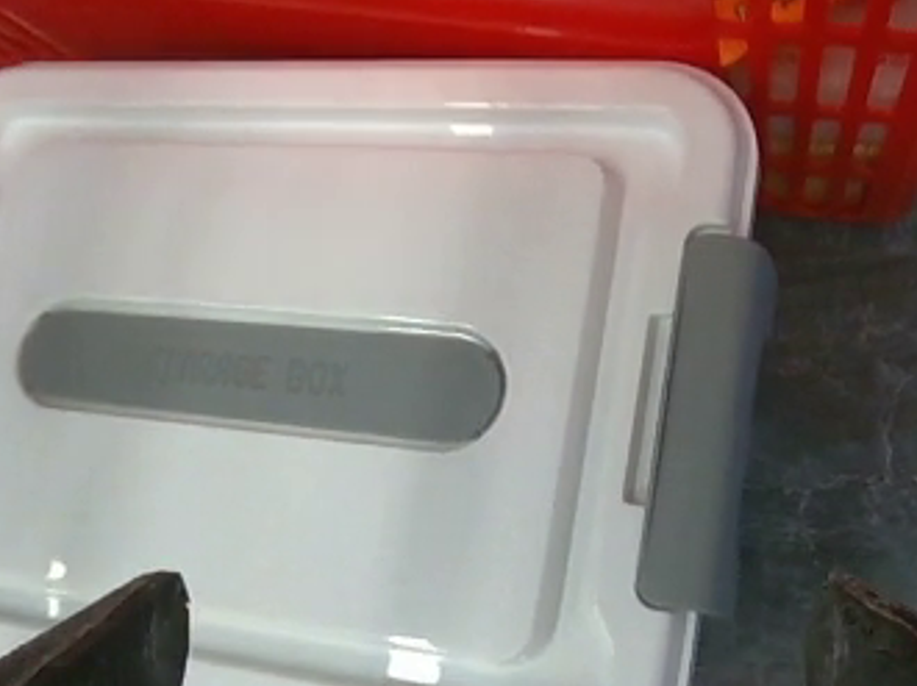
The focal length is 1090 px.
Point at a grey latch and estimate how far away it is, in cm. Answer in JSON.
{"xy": [687, 570], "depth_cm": 28.6}
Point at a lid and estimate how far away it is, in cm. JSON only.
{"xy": [379, 348], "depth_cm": 32.3}
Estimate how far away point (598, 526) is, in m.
0.294
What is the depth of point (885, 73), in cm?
31.1
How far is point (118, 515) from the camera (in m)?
0.336
